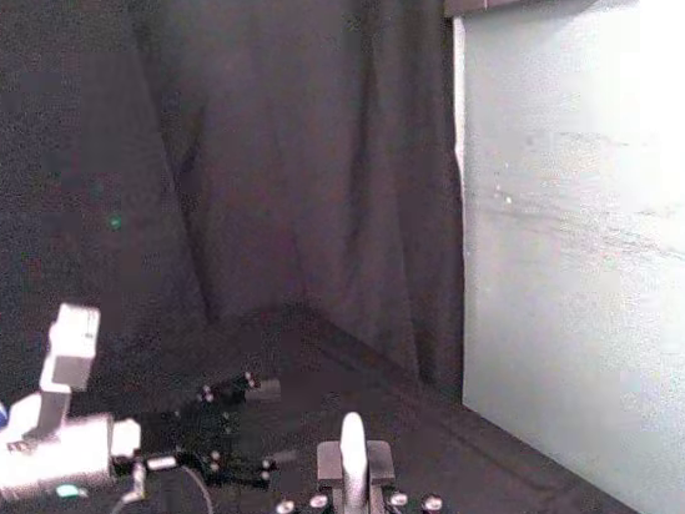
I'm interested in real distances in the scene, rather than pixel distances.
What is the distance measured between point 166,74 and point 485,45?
504 mm

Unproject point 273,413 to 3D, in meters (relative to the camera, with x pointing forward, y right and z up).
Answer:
(0.630, -0.090, -0.204)

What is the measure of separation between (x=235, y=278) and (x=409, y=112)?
428 millimetres

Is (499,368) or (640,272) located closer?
(640,272)

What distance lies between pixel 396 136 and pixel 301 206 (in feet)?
0.681

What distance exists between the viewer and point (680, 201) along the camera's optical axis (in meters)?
0.636

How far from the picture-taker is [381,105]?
857 mm

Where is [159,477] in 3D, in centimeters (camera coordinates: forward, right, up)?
(53.3, -20.6, -24.8)

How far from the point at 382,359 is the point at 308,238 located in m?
0.291

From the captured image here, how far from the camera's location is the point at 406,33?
821 millimetres

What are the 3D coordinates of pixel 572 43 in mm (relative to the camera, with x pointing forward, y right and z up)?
(694, 315, 294)

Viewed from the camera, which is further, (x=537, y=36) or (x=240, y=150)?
(x=240, y=150)

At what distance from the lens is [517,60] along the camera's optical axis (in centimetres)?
76.6

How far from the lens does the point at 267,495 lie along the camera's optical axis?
49.9 cm

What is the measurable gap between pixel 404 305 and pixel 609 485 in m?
0.460

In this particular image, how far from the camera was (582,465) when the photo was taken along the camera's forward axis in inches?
33.86

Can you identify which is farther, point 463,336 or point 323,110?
point 463,336

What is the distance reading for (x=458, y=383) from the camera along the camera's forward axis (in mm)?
1038

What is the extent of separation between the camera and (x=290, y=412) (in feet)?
2.068

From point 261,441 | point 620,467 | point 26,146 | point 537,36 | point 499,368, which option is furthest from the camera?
point 499,368

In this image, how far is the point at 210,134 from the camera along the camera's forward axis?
0.795 meters

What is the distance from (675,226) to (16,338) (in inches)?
37.89

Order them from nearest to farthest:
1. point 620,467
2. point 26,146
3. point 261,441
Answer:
point 261,441, point 26,146, point 620,467
